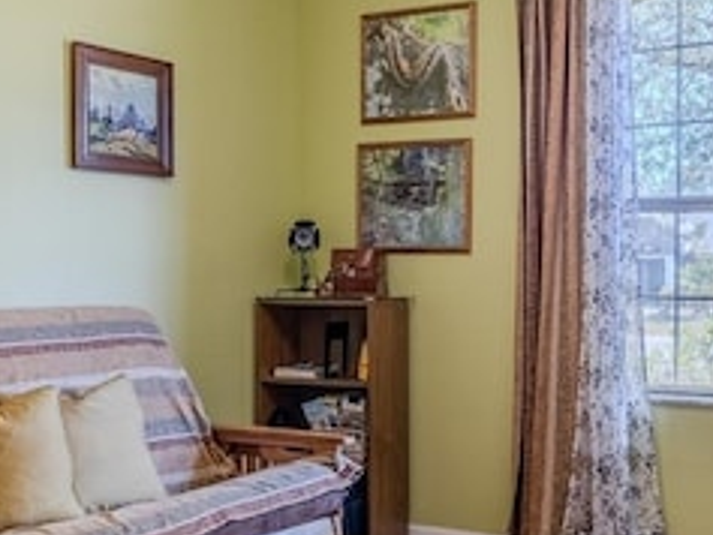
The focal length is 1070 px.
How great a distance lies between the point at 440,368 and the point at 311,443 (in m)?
0.94

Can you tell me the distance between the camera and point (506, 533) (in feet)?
13.6

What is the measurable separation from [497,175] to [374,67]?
773mm

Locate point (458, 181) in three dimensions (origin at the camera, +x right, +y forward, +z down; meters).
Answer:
(0.43, 4.35, -0.35)

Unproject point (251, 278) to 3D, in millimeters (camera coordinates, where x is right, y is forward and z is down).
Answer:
(-420, 4640, 50)

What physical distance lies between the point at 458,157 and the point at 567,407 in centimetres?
113

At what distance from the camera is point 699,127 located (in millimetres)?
3813

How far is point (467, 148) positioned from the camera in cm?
433

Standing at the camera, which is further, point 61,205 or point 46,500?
point 61,205

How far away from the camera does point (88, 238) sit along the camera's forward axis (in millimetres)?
4013

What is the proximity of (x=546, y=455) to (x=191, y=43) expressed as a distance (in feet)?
6.94

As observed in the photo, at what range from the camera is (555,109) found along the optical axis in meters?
3.94

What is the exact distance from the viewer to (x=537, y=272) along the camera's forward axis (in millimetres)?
3997

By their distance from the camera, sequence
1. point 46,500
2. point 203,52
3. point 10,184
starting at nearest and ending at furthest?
1. point 46,500
2. point 10,184
3. point 203,52

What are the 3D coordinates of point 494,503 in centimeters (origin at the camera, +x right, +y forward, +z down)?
(56, 425, 96)

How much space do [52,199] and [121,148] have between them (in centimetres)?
34

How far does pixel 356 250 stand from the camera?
455 cm

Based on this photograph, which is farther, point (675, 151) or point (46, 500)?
point (675, 151)

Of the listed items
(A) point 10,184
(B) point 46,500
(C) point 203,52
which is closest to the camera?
(B) point 46,500

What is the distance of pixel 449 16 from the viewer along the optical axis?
440cm

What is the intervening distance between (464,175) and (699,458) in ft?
4.81

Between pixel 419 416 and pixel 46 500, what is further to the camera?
pixel 419 416

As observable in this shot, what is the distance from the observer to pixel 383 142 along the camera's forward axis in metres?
4.59
